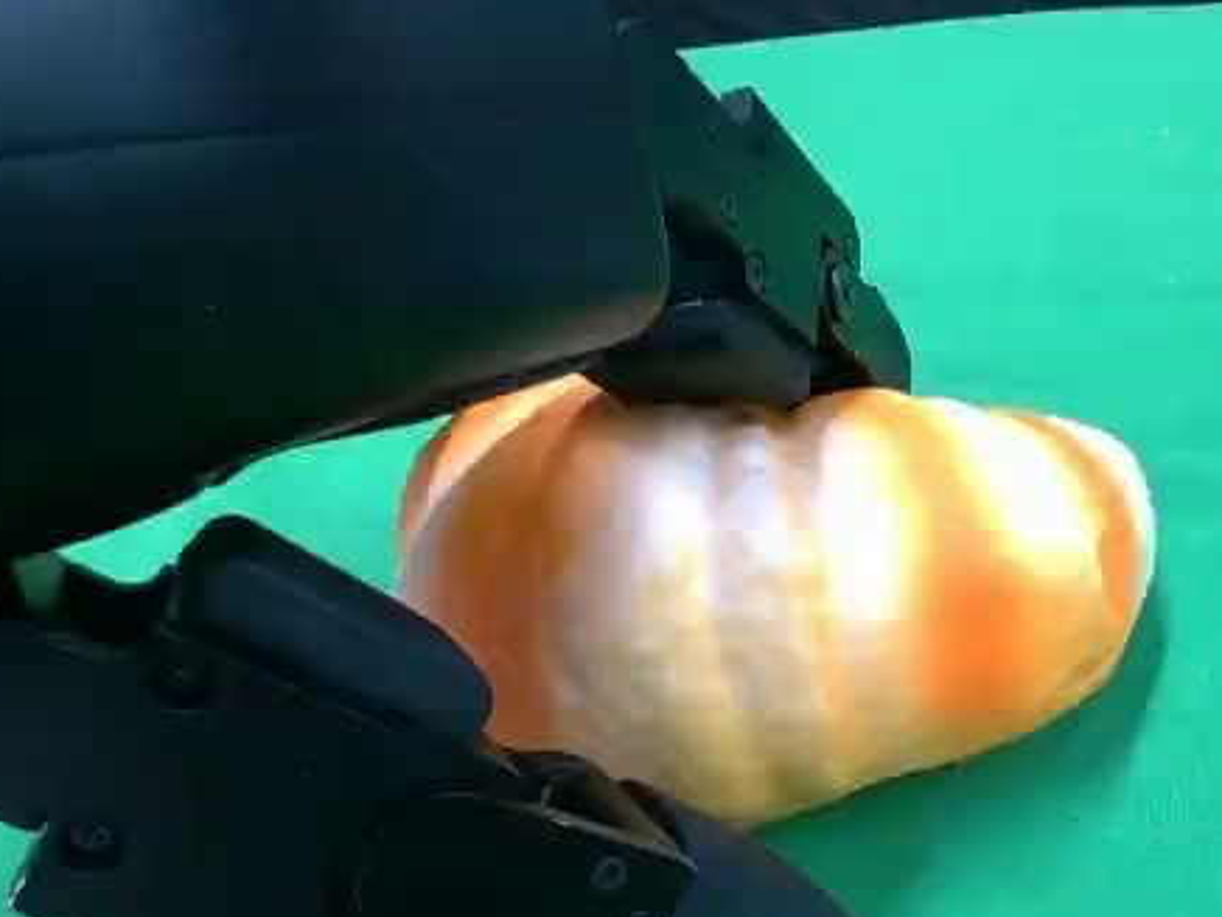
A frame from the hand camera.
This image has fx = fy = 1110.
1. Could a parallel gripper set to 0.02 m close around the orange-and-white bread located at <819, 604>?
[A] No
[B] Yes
A
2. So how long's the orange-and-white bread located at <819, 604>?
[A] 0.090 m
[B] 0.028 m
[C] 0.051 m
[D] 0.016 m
A
